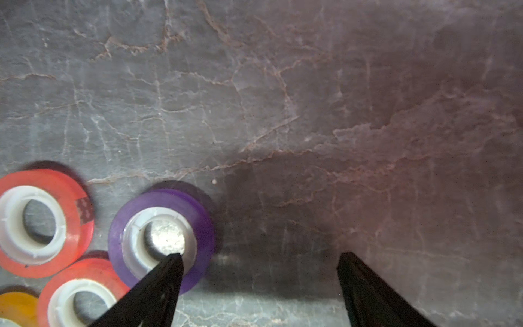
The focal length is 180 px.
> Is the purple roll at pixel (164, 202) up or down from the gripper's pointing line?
up
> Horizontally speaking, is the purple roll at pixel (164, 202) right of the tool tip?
No.
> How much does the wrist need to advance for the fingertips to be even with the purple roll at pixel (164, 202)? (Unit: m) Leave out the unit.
0.016
